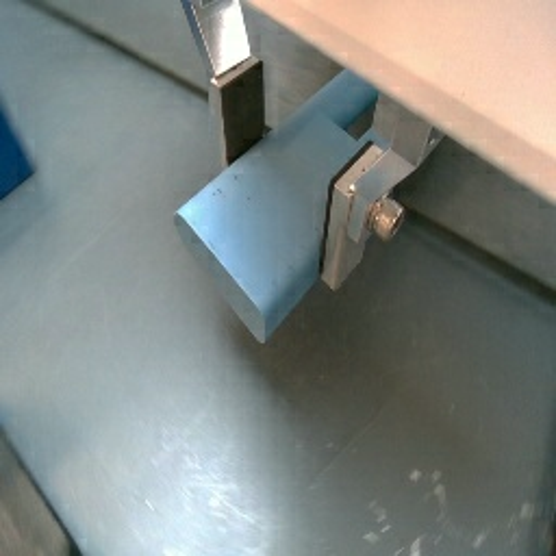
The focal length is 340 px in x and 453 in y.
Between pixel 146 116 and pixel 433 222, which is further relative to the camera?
pixel 146 116

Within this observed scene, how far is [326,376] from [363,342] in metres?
0.025

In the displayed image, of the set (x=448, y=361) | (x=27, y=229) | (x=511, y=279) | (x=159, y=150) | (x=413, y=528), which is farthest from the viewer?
(x=159, y=150)

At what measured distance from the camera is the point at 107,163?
24.5cm

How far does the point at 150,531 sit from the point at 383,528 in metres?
0.092

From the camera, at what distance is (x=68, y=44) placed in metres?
0.339

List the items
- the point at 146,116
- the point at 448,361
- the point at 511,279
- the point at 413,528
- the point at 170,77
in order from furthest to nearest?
the point at 170,77 → the point at 146,116 → the point at 511,279 → the point at 448,361 → the point at 413,528

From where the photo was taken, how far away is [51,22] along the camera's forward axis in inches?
14.34

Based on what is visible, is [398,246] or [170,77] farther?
[170,77]

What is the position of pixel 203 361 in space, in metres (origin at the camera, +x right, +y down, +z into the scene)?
(-0.034, 0.031, 0.168)

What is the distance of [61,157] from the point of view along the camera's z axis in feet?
0.817

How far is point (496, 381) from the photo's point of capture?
16.1 centimetres

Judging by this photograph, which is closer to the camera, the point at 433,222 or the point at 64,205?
the point at 433,222

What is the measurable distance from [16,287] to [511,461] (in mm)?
258

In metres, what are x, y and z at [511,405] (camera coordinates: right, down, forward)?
(0.111, 0.044, 0.155)

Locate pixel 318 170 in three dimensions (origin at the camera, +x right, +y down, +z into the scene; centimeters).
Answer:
(2.0, -3.5, 14.6)

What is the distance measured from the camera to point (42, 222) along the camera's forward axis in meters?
0.216

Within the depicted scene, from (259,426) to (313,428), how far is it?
0.024 m

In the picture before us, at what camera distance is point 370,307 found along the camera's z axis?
182mm

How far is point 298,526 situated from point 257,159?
0.376 feet

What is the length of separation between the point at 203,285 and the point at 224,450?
2.80 inches

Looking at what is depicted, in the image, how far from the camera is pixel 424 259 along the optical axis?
0.649 ft

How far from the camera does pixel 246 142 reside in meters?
0.154
